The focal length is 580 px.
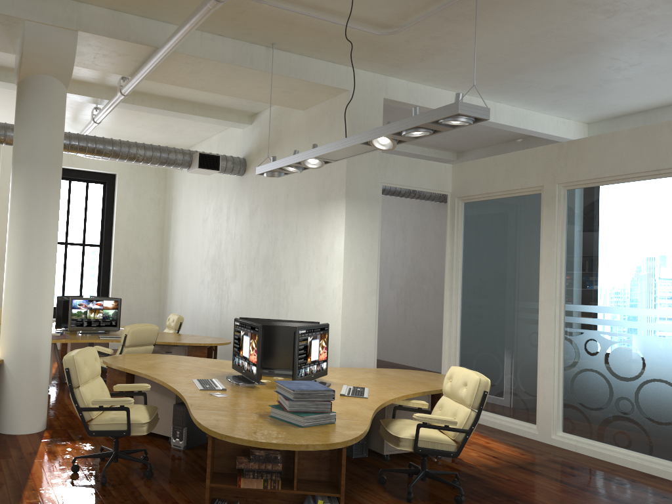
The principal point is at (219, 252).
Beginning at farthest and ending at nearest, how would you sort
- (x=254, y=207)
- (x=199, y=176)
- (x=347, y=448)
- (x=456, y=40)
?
(x=199, y=176) → (x=254, y=207) → (x=456, y=40) → (x=347, y=448)

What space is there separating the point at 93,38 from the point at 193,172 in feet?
12.1

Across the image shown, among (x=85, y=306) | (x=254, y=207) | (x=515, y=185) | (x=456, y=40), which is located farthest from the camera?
(x=254, y=207)

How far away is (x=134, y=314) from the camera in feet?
43.5

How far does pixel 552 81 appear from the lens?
24.7 ft

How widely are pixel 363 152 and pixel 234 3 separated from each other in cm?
203

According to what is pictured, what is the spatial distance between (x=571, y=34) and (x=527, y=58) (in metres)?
0.70

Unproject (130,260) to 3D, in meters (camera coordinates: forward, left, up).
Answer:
(13.24, 2.02, -0.20)

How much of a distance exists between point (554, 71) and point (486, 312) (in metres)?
3.11

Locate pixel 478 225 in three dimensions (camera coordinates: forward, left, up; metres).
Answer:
(7.70, -3.43, 0.35)

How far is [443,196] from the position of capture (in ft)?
38.6

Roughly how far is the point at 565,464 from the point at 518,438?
0.94m

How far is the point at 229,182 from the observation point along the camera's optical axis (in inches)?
412

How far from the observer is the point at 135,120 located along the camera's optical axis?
1042cm

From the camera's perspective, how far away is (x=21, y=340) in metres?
5.93

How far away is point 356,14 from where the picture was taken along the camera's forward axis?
5.96 m

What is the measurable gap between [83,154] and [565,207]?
21.2 feet

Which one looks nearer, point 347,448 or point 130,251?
point 347,448

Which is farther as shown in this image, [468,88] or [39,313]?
[468,88]

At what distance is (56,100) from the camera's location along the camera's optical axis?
615cm

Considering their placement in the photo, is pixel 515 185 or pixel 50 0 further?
pixel 515 185

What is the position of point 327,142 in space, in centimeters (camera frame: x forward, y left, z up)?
(775, -143, 146)

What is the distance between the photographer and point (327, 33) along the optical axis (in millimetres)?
6427
